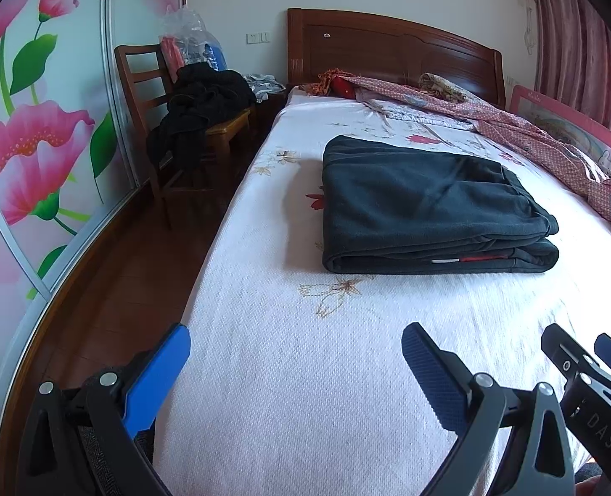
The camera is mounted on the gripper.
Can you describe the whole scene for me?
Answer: This is a bedroom with a bed that has a wooden headboard and a pale sheet with a floral pattern, and a folded dark garment lies on it. To the left, a wooden chair holds black clothing and plastic bags, next to sliding panels printed with large pink flowers. Black gripper parts with blue pads reach in from the bottom of the photo.
In this image, which is closer: the spot at pixel (440,239) or the spot at pixel (163,196)?
Answer: The nearer one is the spot at pixel (440,239).
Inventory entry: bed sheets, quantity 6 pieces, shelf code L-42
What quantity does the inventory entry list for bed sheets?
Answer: 6 pieces
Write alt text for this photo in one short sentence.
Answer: A folded dark garment lies on a bed with a pale floral sheet, with gripper jaws at the bottom of the view.
How far is the dark pants at (434,208) from me, looking through this camera?
Answer: About 9.5 in from the camera.
What is the distance between the camera and the headboard at (391,52)?
Answer: About 55.0 in.
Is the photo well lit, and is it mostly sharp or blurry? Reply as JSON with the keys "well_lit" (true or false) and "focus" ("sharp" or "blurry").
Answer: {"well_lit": true, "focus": "sharp"}
